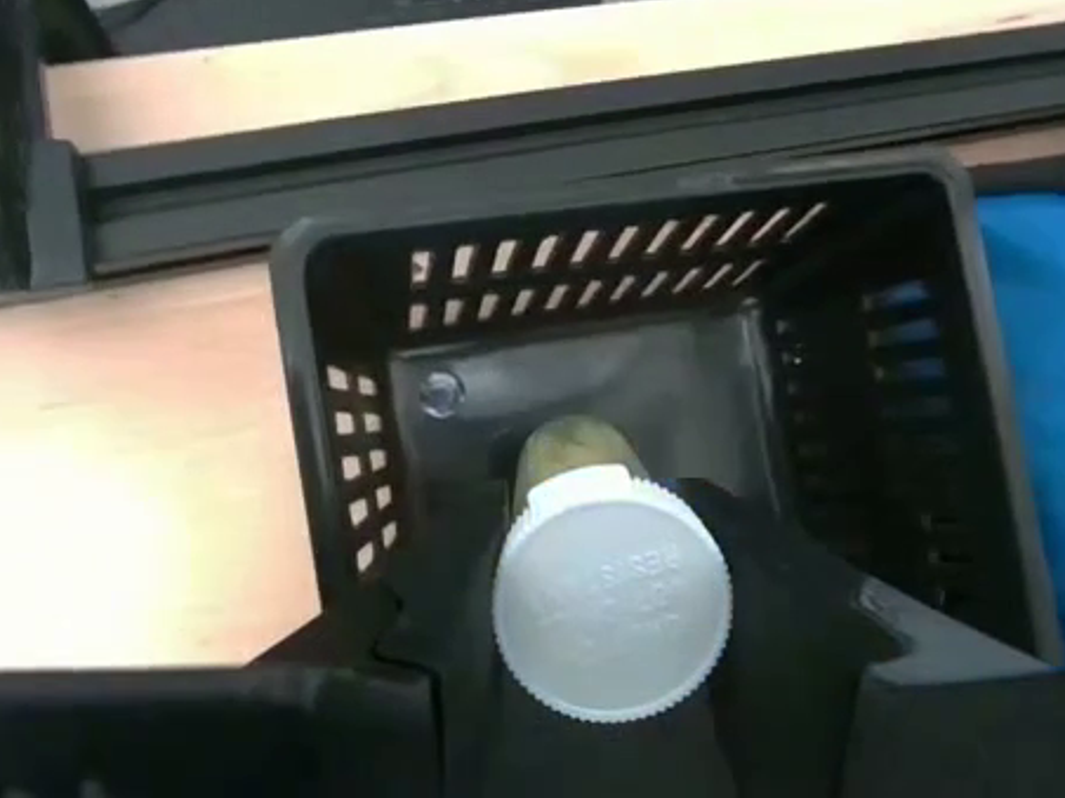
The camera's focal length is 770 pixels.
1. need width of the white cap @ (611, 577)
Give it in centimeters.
~2.6 centimeters.
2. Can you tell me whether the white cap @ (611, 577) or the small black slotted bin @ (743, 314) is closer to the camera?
The white cap.
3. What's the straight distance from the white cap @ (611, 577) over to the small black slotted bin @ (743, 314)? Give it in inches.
~3.9 inches.
